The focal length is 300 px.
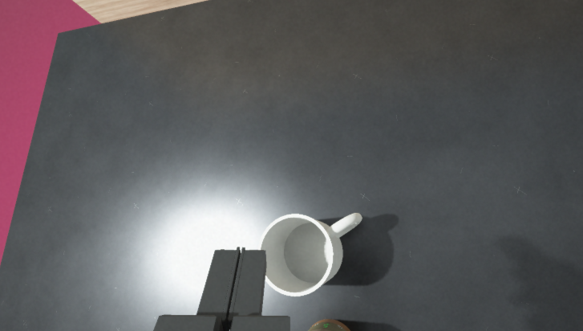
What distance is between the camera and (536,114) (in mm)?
339

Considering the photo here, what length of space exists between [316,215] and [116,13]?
67.3cm

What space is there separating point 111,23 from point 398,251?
0.634 meters

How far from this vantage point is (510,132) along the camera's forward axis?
34.2cm

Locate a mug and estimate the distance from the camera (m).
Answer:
(303, 252), 0.369 m

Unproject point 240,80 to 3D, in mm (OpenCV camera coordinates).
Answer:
(-78, -130, 462)

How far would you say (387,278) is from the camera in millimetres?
340

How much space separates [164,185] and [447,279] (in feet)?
1.281

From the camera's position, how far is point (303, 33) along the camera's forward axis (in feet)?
1.486

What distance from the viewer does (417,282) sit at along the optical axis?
0.331 metres

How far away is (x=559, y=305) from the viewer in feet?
0.960

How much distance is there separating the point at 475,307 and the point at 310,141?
26.2 centimetres

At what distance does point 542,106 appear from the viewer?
33.9 centimetres

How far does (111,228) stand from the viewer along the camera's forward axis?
1.504 feet

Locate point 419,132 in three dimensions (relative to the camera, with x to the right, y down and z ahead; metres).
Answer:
(0.159, -0.041, 0.370)
